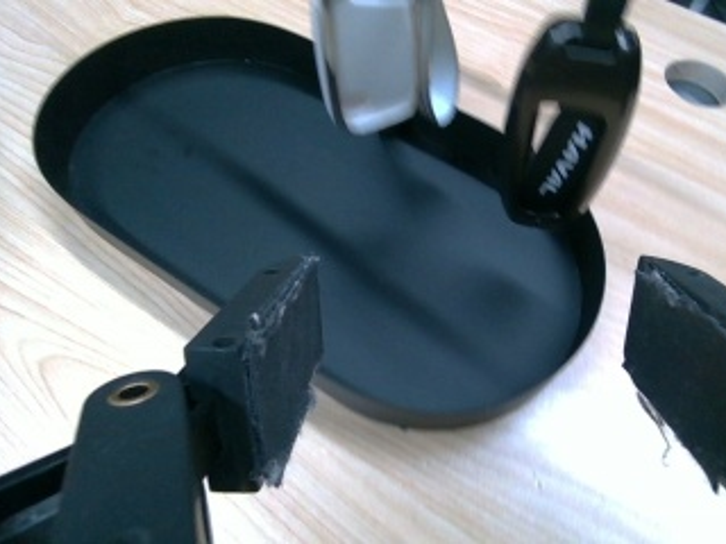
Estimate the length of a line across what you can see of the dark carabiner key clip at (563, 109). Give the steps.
Physical size ~ 4.4 cm
Opposite edges: (513, 95), (627, 127)
Apparent size = sqrt((627 - 513)**2 + (127 - 95)**2) = 118 px
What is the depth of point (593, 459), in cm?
20.6
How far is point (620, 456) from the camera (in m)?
0.208
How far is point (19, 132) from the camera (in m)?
0.271
